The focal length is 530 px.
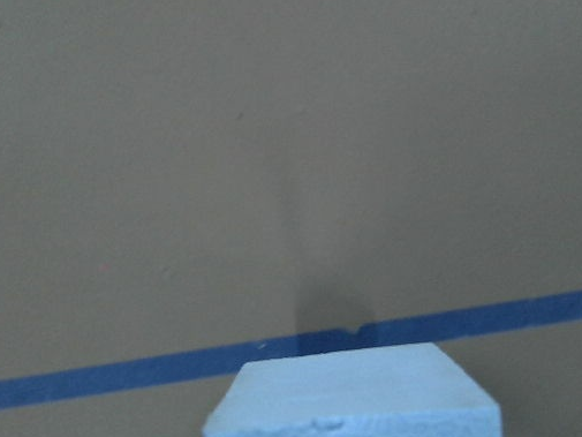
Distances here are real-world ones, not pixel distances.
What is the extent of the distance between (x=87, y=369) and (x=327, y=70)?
142 millimetres

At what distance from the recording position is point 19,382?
0.20 m

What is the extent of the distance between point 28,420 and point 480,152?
194mm

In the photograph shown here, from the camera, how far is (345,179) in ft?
0.65

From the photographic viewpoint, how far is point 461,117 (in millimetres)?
199

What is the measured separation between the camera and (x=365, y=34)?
0.20 meters

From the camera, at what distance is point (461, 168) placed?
0.646 ft

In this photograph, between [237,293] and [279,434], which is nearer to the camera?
[279,434]

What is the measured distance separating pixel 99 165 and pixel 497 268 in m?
0.15

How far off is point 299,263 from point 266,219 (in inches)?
0.80

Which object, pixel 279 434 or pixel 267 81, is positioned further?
pixel 267 81

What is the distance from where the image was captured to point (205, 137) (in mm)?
204

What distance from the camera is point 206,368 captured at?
197mm

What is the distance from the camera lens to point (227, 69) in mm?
205

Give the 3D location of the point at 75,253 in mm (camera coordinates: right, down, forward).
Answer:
(-80, 13, 203)

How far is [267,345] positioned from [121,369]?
0.06 meters

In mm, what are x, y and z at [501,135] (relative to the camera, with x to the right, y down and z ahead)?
(79, -31, 197)

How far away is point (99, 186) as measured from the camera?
20.4 cm

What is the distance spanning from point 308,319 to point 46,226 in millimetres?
103

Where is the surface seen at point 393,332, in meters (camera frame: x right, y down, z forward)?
(0.038, 0.042, 0.194)

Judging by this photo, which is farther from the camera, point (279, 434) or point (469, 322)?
point (469, 322)
